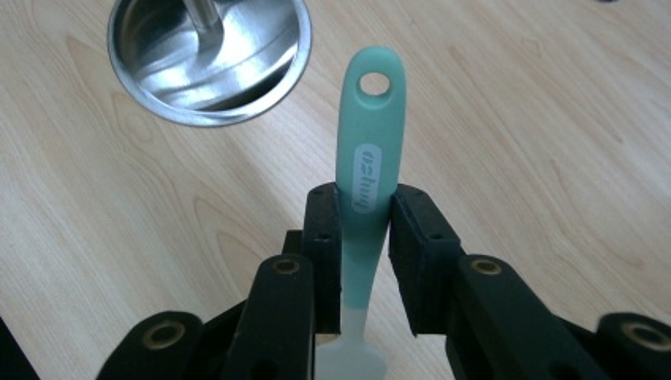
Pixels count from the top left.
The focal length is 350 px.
[request] Distance between the mint green spatula near <367, 182> and the spot at pixel <176, 244> please
(Unit: cm) Use a full sentence.
[reply] The vector from the mint green spatula near <367, 182> to the spot at pixel <176, 244> has a length of 17.7 cm.
[request] Tell me if the spot at pixel <255, 325> is farther away than the mint green spatula near <367, 182>. (Y/N)
[reply] N
[request] Is the spot at pixel <176, 244> more in the foreground than the spot at pixel <388, 140>? (Y/N)
[reply] N
[request] What is the direct line distance between the spot at pixel <388, 140> and the spot at pixel <182, 122>, in cm? Use a full sentence.
[reply] As the crow flies, the spot at pixel <388, 140> to the spot at pixel <182, 122> is 19.8 cm.
[request] Using depth, how far is the spot at pixel <423, 326> from the spot at pixel <581, 176>, in cm? Use a full sentence.
[reply] The distance separating the spot at pixel <423, 326> and the spot at pixel <581, 176> is roughly 24.8 cm.
